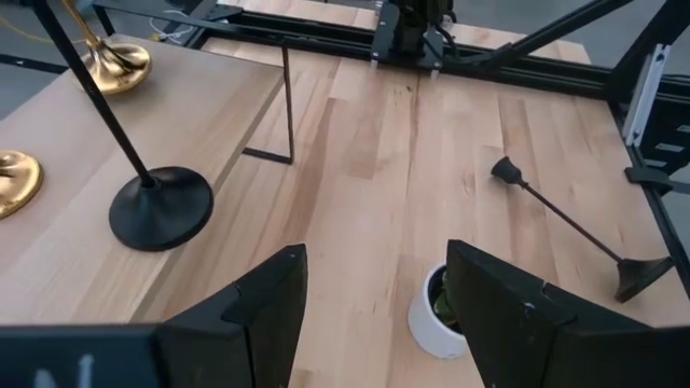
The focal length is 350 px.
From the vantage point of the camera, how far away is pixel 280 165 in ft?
1.54

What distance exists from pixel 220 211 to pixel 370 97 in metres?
0.30

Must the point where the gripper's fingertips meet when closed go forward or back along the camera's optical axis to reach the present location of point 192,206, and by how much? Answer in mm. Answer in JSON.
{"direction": "forward", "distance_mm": 128}

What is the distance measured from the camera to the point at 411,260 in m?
0.40

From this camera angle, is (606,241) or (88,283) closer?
(88,283)

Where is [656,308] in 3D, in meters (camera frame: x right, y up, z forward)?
(0.346, -0.125, 0.387)

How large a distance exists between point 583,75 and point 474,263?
705 mm

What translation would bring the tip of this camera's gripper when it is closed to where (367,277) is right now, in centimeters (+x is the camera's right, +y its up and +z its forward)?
(1.1, -6.9, 27.5)

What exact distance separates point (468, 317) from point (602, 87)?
2.273 ft

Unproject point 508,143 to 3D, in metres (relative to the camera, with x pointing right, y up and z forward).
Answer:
(0.243, 0.081, 0.527)

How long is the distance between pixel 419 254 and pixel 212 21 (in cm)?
56.3

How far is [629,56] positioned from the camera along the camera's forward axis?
0.56m

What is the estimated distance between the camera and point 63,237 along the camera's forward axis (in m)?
0.23

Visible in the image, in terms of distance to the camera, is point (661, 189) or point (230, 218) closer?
point (230, 218)

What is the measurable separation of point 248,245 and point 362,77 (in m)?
0.35

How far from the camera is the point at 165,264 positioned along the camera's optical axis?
0.23 metres

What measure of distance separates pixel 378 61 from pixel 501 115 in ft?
0.74

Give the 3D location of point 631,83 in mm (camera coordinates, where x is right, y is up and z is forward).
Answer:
(474, 190, 577)

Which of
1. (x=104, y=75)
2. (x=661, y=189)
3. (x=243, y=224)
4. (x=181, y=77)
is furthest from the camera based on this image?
(x=661, y=189)

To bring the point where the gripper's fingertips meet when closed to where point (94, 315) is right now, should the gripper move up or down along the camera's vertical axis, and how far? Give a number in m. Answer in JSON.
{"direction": "down", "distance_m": 0.051}

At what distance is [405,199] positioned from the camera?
450 millimetres

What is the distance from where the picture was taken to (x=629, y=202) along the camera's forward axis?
47.8 cm

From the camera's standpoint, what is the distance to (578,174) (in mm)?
501

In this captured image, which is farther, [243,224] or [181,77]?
[243,224]

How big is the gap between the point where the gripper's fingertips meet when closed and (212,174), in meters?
0.20

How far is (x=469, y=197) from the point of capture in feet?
1.51

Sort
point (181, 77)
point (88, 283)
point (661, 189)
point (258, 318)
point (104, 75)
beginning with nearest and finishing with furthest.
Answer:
point (258, 318)
point (88, 283)
point (104, 75)
point (181, 77)
point (661, 189)
